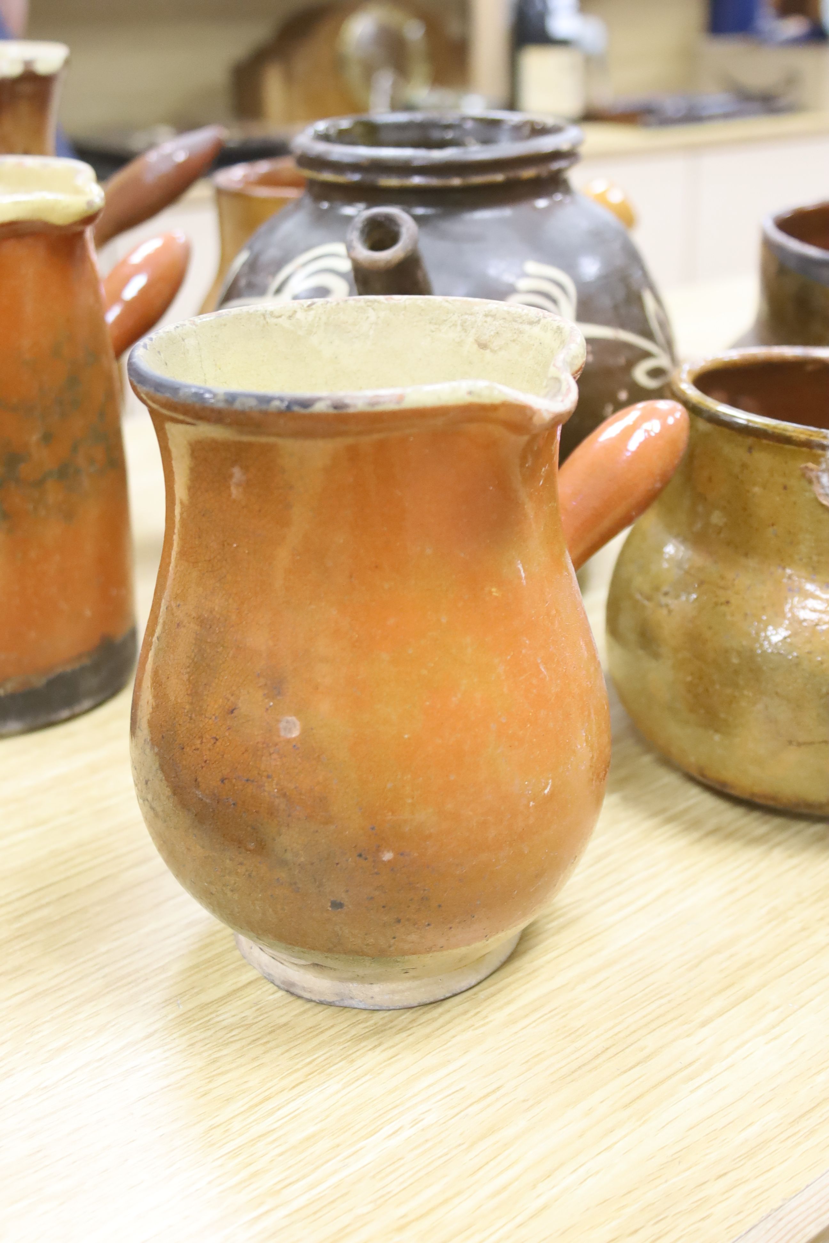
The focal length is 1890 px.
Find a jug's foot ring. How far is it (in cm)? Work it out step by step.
Location: (378, 975)
Endpoints: (261, 975), (507, 957)
Size in the image = sqrt((507 - 261)^2 + (975 - 957)^2) = 247 px
Real size: about 7.8 cm
Depth = focal length * real size / size in the image = 1890 * 7.8 / 247 = 59.7 cm
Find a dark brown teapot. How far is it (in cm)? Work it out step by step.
Location: (466, 239)
Endpoints: (298, 164), (664, 313)
Size in the image = sqrt((664 - 298)^2 + (313 - 164)^2) = 395 px
Real size: about 15.7 cm
Depth = focal length * real size / size in the image = 1890 * 15.7 / 395 = 75.1 cm
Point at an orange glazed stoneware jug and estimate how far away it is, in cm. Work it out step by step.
Location: (378, 629)
Endpoints: (363, 1007), (393, 301)
Size in the image = sqrt((393 - 363)^2 + (1007 - 301)^2) = 707 px
Real size: about 20.5 cm
Depth = focal length * real size / size in the image = 1890 * 20.5 / 707 = 54.8 cm
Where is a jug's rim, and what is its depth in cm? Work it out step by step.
Location: (362, 403)
Endpoints: (134, 388), (574, 388)
Size in the image = 574 - 134 = 440 px
Real size: about 11.9 cm
Depth = focal length * real size / size in the image = 1890 * 11.9 / 440 = 51.1 cm
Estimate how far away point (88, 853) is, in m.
0.67
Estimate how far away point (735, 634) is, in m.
0.65
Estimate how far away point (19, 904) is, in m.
0.65
